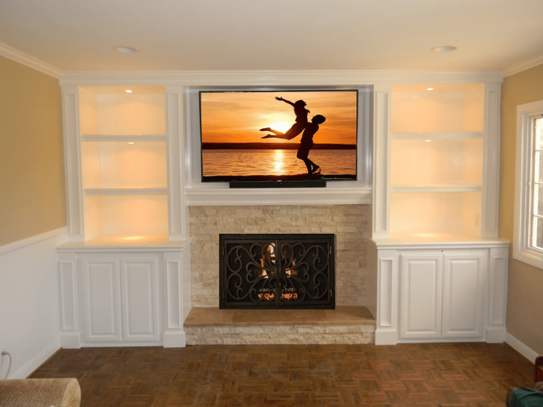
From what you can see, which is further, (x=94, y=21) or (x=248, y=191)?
(x=248, y=191)

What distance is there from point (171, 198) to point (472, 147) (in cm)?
297

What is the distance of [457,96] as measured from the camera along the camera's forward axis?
14.3 ft

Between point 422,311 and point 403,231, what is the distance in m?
0.85

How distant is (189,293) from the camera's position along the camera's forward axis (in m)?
4.24

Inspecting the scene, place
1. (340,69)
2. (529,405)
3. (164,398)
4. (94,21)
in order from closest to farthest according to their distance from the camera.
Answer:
1. (529,405)
2. (94,21)
3. (164,398)
4. (340,69)

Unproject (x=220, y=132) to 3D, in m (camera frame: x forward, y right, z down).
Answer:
(4.09, -0.49, -0.68)

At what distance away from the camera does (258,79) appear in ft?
12.8

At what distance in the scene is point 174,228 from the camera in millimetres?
4008

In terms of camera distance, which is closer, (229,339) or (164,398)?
(164,398)

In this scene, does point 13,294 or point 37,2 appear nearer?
point 37,2

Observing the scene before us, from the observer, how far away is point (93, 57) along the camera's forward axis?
3326 millimetres

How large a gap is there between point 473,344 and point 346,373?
136cm

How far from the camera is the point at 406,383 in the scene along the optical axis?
3217 mm

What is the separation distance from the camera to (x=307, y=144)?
162 inches

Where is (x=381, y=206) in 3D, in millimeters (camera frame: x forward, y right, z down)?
(4020, 1037, 32)

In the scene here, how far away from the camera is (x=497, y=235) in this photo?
13.2ft

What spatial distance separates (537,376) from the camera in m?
2.84

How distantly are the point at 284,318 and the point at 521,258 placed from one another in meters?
2.14

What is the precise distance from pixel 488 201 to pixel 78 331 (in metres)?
3.96

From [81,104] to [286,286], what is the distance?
2.62 metres

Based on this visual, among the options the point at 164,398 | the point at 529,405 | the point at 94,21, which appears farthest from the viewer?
the point at 164,398

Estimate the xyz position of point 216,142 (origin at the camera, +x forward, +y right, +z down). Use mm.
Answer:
(4105, -533, -589)
